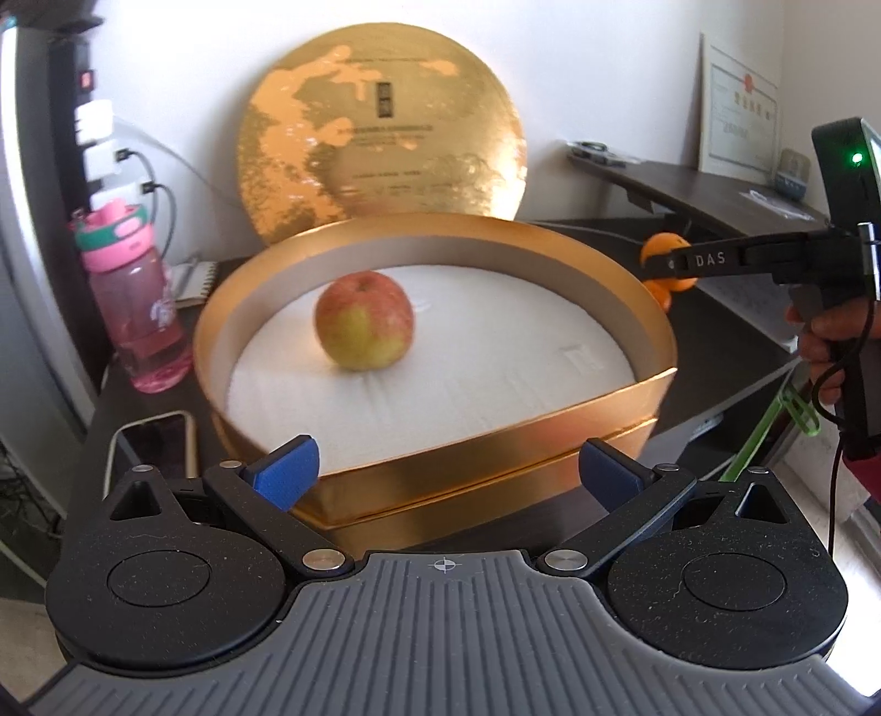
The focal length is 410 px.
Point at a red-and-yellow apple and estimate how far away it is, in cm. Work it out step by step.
Location: (363, 320)
Edge pixels: (315, 329), (414, 313)
Span in pixels = √((414 - 315)² + (329 - 313)²) = 100 px
Physical span ≈ 7.6 cm
Distance from the camera = focal length · physical span / span in pixels = 410 · 7.6 / 100 = 31.2 cm
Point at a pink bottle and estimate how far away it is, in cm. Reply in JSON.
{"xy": [141, 308], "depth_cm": 26.5}
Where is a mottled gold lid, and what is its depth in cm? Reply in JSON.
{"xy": [382, 137], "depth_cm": 43.1}
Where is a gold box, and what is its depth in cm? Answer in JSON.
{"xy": [551, 447], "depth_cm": 21.5}
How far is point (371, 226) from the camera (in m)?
0.430
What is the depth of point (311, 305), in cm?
39.7
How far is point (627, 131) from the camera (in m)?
0.639
